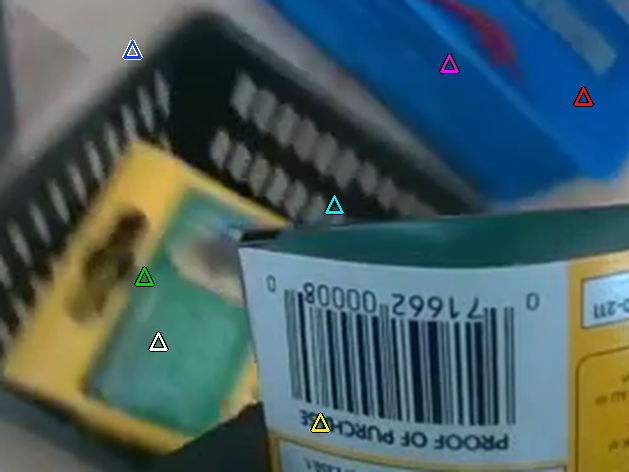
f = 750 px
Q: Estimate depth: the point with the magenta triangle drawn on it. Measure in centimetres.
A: Roughly 23.6 centimetres.
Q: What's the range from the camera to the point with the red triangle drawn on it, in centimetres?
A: About 31.4 centimetres.
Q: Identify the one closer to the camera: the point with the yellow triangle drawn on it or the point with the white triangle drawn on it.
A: The nearer one is the point with the yellow triangle drawn on it.
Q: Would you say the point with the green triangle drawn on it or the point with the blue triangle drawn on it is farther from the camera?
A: Farther: the point with the blue triangle drawn on it
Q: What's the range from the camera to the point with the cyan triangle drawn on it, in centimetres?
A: Roughly 22.7 centimetres from the viewpoint.
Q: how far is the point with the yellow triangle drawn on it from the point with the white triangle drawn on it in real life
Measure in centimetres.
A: Roughly 11.0 centimetres in a straight line.
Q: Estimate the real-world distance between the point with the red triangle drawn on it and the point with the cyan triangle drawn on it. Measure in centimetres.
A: Estimated: 14.8 centimetres.
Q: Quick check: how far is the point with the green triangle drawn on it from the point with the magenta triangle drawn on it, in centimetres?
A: roughly 11.3 centimetres
